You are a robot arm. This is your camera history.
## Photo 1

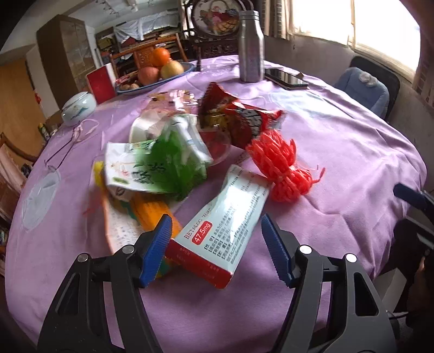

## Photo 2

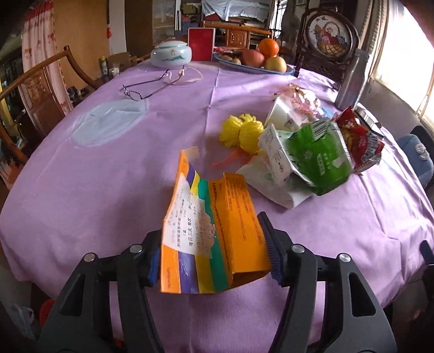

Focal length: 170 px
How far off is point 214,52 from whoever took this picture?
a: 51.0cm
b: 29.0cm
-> a
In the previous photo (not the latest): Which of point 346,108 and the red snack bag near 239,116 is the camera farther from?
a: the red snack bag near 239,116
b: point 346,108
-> b
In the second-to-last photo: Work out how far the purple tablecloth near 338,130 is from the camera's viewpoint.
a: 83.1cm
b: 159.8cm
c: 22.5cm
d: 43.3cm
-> c
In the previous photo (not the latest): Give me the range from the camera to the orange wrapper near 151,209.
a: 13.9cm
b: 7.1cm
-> a
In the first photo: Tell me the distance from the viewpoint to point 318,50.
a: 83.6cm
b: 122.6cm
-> a
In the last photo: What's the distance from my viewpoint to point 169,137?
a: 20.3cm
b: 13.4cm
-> a
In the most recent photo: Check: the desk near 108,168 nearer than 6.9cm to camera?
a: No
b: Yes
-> a
